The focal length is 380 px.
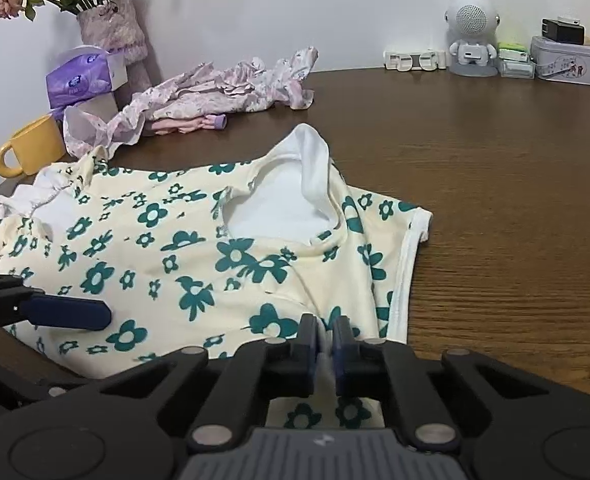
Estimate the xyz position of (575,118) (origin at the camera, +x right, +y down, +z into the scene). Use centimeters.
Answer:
(32.5, -14.2, 34.2)

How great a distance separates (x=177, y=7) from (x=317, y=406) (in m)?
0.787

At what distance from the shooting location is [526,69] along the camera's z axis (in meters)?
0.467

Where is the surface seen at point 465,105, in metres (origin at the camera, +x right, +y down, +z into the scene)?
(0.205, -0.164, 0.411)

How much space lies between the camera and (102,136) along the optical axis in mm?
467

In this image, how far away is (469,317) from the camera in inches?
7.11

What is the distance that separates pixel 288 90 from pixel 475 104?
0.238 m

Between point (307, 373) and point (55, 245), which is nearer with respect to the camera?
point (307, 373)

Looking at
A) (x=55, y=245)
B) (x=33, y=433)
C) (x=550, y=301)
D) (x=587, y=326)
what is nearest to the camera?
(x=33, y=433)

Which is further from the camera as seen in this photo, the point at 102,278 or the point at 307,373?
the point at 102,278

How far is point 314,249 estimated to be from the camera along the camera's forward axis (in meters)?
0.231

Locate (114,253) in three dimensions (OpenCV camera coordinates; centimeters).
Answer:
(-13.9, 1.1, 27.2)

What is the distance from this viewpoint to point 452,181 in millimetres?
283

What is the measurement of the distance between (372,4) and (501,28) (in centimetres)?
22.7

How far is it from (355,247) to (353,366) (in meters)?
0.107

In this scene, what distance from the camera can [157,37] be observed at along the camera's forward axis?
0.703 meters

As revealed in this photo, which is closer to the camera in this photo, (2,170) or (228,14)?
(2,170)

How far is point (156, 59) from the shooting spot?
739mm

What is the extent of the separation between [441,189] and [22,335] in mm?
333

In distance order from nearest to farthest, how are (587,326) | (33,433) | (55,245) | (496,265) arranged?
(33,433), (587,326), (496,265), (55,245)

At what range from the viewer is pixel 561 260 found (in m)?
0.193

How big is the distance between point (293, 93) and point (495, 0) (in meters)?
0.391

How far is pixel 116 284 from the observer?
0.795 feet
